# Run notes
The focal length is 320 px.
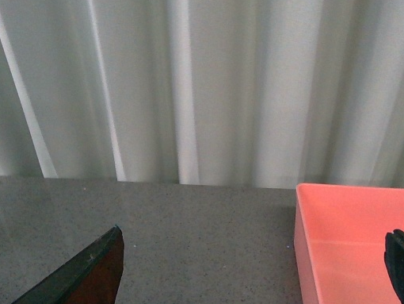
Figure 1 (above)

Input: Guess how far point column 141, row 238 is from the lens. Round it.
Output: About 52 cm
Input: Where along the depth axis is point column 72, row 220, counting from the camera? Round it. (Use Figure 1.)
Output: About 57 cm
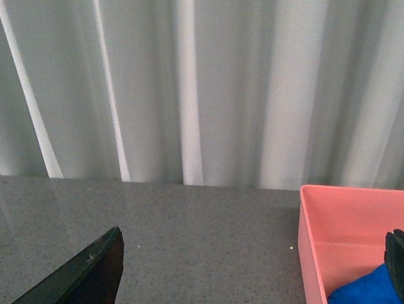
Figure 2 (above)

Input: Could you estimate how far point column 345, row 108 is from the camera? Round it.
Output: About 59 cm
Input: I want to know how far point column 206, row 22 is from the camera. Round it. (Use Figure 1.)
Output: About 51 cm
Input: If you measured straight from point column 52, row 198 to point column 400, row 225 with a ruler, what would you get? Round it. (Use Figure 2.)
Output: About 63 cm
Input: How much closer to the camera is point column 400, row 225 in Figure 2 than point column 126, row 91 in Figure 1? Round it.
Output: 12 cm
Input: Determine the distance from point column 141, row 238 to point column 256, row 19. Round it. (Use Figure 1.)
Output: About 41 cm
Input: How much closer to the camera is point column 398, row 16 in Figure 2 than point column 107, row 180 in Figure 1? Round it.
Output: 22 cm
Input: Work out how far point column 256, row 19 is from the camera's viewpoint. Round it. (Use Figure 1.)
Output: About 53 cm
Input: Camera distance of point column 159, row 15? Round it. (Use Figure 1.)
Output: About 56 cm
